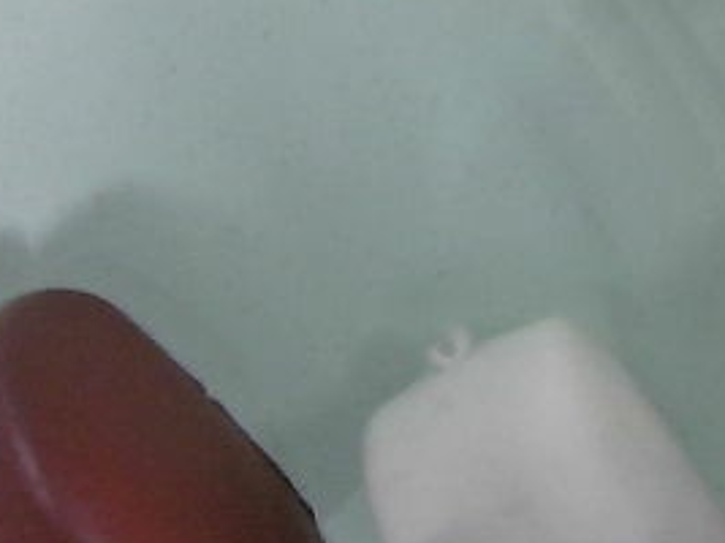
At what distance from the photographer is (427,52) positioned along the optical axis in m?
0.163

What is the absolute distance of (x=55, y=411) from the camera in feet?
0.517

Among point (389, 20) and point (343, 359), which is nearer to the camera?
point (389, 20)

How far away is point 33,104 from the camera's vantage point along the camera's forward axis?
173 millimetres

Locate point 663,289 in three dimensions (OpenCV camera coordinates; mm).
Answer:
(41, 3, 169)

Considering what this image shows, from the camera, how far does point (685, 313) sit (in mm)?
169

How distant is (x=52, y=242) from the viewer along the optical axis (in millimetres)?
181

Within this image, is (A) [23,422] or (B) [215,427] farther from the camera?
(B) [215,427]

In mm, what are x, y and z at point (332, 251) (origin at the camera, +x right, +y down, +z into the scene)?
(-4, -3, 177)

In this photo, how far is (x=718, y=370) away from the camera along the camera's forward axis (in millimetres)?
170

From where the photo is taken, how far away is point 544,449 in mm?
153

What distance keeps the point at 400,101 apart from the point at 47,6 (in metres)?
0.047

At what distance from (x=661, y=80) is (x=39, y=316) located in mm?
84

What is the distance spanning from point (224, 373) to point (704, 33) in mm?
84

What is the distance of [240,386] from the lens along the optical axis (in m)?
0.187

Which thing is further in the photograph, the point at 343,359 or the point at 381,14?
the point at 343,359

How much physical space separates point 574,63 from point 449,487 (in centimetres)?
5.6

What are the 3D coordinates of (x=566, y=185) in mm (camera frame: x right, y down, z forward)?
(27, -11, 167)

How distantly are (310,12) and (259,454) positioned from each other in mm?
64

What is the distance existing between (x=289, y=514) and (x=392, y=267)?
0.122ft

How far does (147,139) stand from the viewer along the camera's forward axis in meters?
0.174
